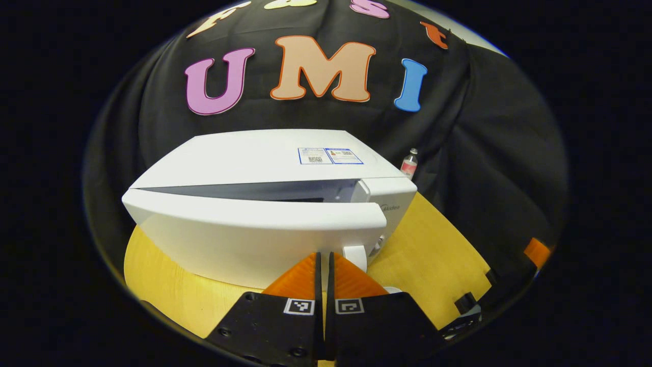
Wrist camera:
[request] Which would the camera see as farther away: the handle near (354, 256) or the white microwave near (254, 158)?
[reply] the white microwave
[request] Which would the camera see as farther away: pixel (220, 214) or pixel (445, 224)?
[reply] pixel (445, 224)
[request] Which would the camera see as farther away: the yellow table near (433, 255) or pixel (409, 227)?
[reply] pixel (409, 227)
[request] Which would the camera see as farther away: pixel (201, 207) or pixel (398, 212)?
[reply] pixel (398, 212)
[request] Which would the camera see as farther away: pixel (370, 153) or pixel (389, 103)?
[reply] pixel (389, 103)
